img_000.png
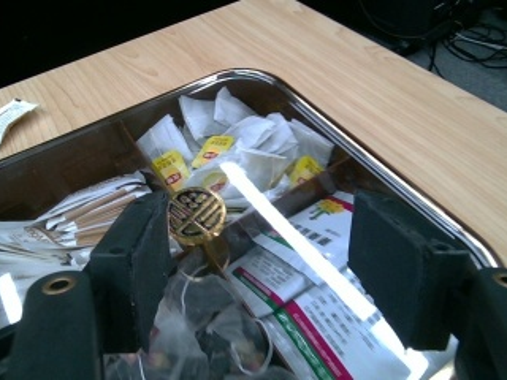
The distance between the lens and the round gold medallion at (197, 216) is 17.5 cm.
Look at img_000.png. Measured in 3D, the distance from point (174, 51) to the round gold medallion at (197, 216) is 31.2 cm.
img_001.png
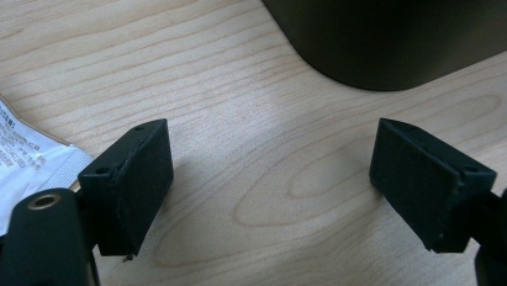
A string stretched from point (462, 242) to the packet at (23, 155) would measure 14.0 cm.
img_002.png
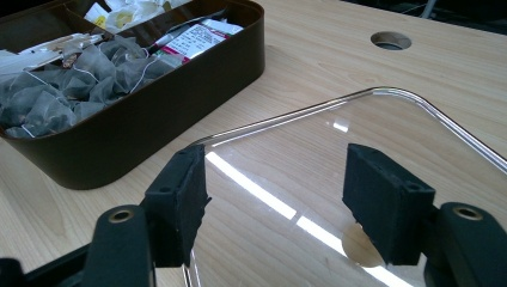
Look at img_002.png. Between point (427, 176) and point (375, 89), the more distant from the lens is point (375, 89).
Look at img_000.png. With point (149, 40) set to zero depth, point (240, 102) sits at -13.4 cm.
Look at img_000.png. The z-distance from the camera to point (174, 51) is 41.8 cm.
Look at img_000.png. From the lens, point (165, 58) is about 41.0 cm away.
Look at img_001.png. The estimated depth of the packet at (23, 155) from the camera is 9.7 cm.
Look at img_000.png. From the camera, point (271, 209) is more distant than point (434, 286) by 14.8 cm.
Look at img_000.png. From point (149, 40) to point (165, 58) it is 4.9 cm.
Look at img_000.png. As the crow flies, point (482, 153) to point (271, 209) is 22.3 cm.
